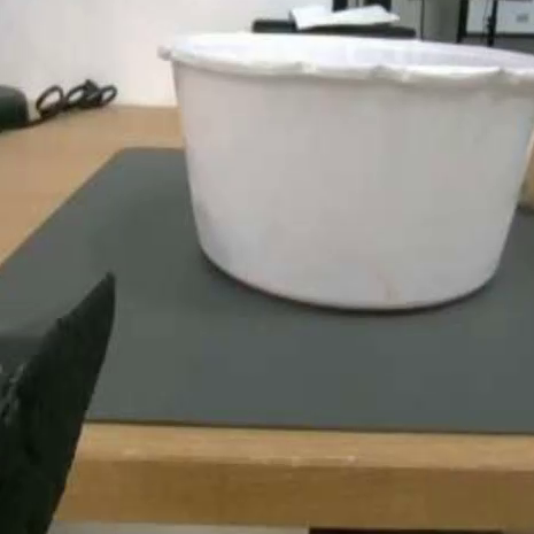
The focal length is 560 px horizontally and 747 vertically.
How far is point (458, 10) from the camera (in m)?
2.65
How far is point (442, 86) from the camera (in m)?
0.24
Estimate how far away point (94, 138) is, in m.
0.63
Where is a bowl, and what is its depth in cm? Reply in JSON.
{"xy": [366, 172], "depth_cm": 25.8}
